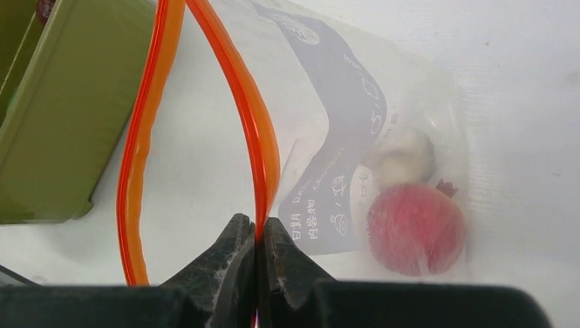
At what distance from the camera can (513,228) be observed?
317 mm

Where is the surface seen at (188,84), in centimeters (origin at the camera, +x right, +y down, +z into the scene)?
(-13.0, -10.2, 47.6)

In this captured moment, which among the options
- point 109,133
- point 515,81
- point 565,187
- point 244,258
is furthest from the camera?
point 109,133

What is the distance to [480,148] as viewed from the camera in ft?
1.106

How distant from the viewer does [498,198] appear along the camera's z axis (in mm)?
325

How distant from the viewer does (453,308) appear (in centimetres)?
3.4

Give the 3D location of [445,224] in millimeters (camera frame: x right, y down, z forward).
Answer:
(131, 52, 326)

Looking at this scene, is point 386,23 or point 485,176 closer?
point 485,176

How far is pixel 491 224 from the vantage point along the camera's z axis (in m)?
0.323

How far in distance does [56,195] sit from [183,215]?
17.0cm

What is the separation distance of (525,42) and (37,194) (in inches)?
21.03

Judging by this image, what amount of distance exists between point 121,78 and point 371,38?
0.300 metres

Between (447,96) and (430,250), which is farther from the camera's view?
(447,96)

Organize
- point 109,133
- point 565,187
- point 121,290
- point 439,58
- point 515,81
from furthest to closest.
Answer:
point 109,133, point 439,58, point 515,81, point 565,187, point 121,290

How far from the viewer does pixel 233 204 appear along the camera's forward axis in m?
0.423

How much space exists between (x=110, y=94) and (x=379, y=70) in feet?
1.050

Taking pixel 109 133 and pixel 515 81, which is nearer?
pixel 515 81

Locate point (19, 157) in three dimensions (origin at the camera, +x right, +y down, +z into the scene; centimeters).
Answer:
(-29.6, -0.7, 38.8)

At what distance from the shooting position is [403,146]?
0.349 meters

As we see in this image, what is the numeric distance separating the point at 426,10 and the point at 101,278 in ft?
1.675

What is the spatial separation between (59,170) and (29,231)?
0.716 ft

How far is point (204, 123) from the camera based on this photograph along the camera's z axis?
460 mm

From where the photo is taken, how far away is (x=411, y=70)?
1.213 ft
